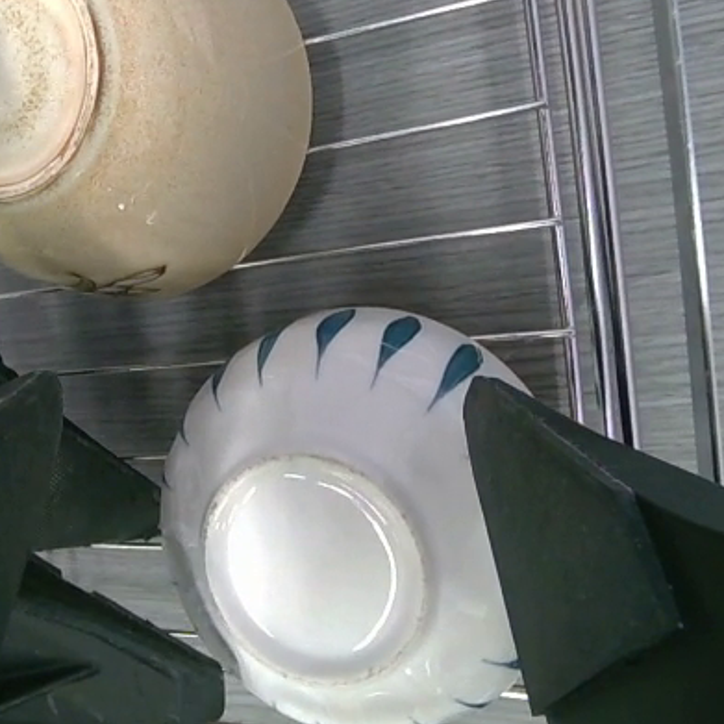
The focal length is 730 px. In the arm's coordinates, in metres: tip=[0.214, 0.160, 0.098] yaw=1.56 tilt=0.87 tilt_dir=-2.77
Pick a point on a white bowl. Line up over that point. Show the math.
White bowl: pixel (324, 530)
Spot straight below the gripper: (301, 374)
Error right in the image ≈ 0.012 m
Error up in the image ≈ -0.031 m
Image right, in the arm's axes = (cos(yaw), sin(yaw)) = (cos(1.56), sin(1.56)) = (0.011, 1.000)
Image up, in the arm's axes = (-sin(yaw), cos(yaw)) = (-1.000, 0.011)
Move = error right × image right + error up × image up = 0.012 × (0.011, 1.000) + (-0.031) × (-1.000, 0.011) = (0.031, 0.012) m
Target = tip + move = (0.214, 0.160) + (0.031, 0.012) = (0.245, 0.172) m
Length of the move = √(0.031² + 0.012²) = 0.033 m
Lined up before the move (within 0.02 m)? 0.033 ≥ 0.02, so no
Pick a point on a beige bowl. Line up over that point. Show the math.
Beige bowl: pixel (110, 69)
Spot straight below the gripper: (301, 374)
Error right in the image ≈ -0.036 m
Error up in the image ≈ 0.069 m
Image right, in the arm's axes = (cos(yaw), sin(yaw)) = (cos(1.56), sin(1.56)) = (0.011, 1.000)
Image up, in the arm's axes = (-sin(yaw), cos(yaw)) = (-1.000, 0.011)
Move = error right × image right + error up × image up = -0.036 × (0.011, 1.000) + 0.069 × (-1.000, 0.011) = (-0.069, -0.035) m
Target = tip + move = (0.214, 0.160) + (-0.069, -0.035) = (0.145, 0.125) m
Length of the move = √((-0.069)² + (-0.035)²) = 0.077 m
Lined up before the move (within 0.02 m)? 0.077 ≥ 0.02, so no
